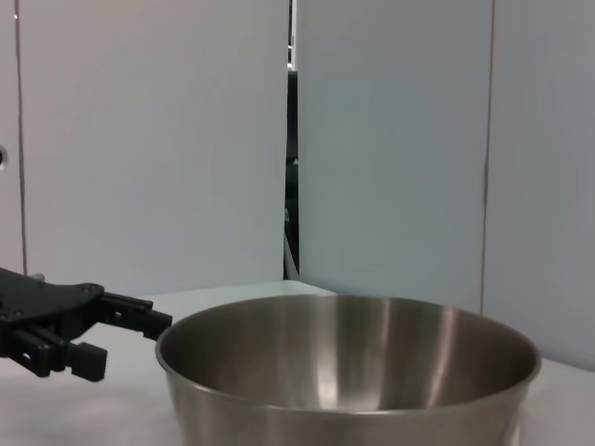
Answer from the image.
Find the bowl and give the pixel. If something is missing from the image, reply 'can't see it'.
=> (353,362)
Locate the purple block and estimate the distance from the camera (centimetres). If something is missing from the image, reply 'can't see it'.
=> can't see it
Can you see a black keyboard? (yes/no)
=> no
